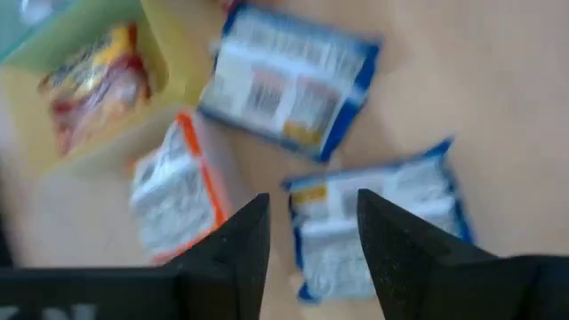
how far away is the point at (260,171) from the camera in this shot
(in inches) 11.1 inches
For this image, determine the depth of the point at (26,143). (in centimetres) 28.9 centimetres
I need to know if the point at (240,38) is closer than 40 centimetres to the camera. Yes
